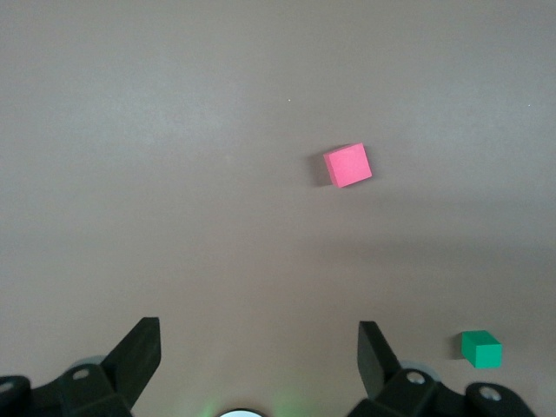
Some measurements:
* **the red cube at pixel 347,166 L-R distance from jaws:** 121 mm right
* **the red cube at pixel 347,166 range from camera:** 561 mm
